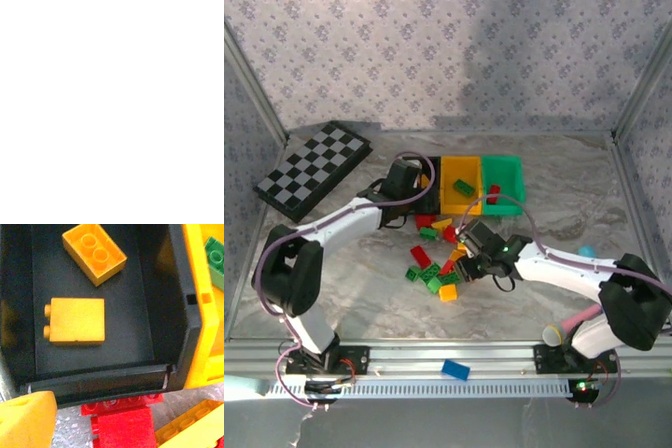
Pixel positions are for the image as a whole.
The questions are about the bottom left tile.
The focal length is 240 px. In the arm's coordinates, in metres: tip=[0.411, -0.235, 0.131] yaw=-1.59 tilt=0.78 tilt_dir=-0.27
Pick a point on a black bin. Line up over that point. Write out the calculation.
Black bin: pixel (10, 321)
Spot straight below the gripper: (114, 397)
Offset right in the picture: about -0.066 m
Offset up in the picture: about 0.042 m
Picture right, in the arm's axes = (cos(yaw), sin(yaw)) = (cos(-1.59), sin(-1.59)) = (-0.019, -1.000)
Picture up, in the arm's axes = (-sin(yaw), cos(yaw)) = (1.000, -0.019)
Move = offset right * picture right + offset up * picture up = -0.066 * (-0.019, -1.000) + 0.042 * (1.000, -0.019) = (0.043, 0.065) m
New position = tip + move = (0.411, -0.235) + (0.043, 0.065) = (0.454, -0.170) m
Distance to move = sqrt(0.043^2 + 0.065^2) = 0.078 m
Already lined up (within 0.02 m)? 0.078 >= 0.02, so no
